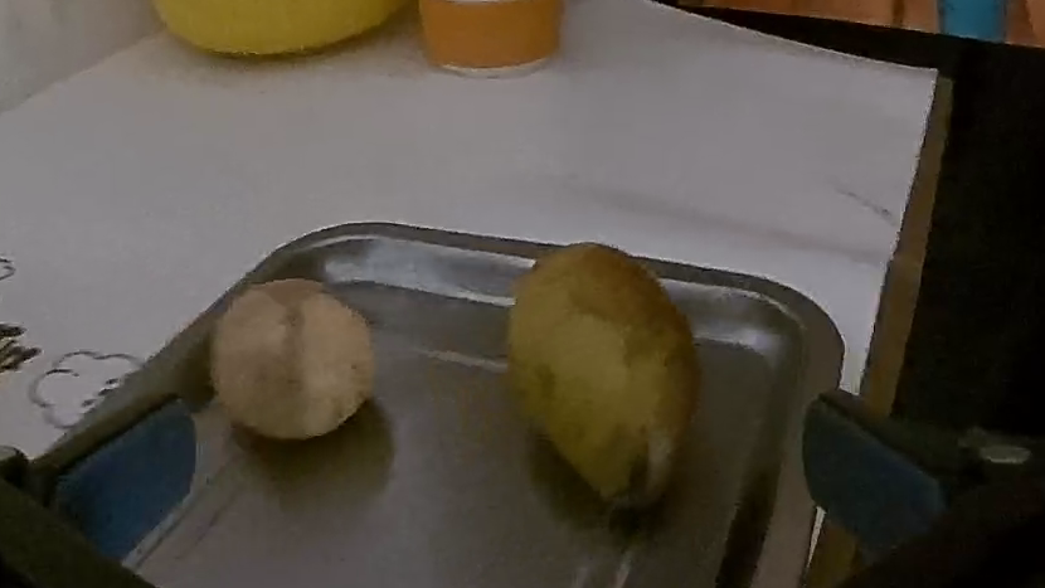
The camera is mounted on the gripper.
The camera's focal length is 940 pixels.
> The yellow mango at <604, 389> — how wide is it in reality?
About 2.5 inches
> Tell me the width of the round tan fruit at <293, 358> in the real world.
About 1.9 inches
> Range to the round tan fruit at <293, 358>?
About 10.1 inches
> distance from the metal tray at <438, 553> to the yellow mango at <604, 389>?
About 2.4 inches
